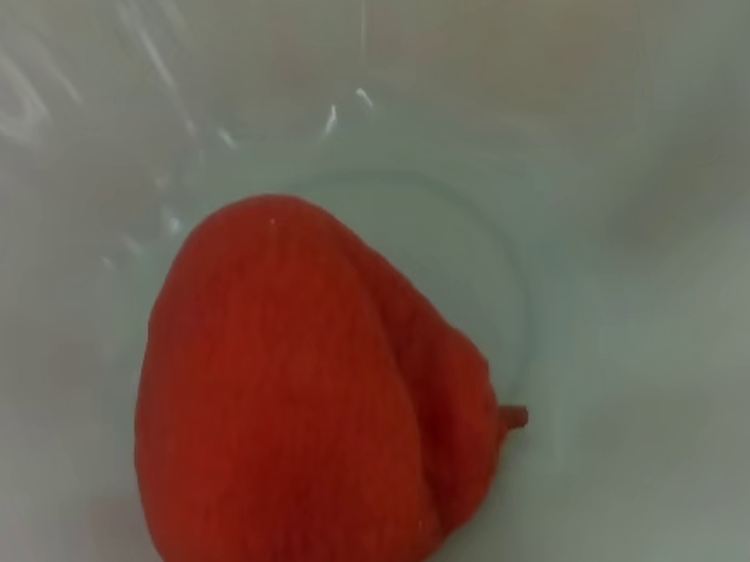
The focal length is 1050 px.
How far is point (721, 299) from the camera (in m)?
0.217
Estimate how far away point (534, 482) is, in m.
0.240
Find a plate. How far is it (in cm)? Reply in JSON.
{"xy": [651, 313], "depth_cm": 23.6}
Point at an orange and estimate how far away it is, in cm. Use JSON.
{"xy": [296, 494], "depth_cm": 19.6}
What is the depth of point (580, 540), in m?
0.219
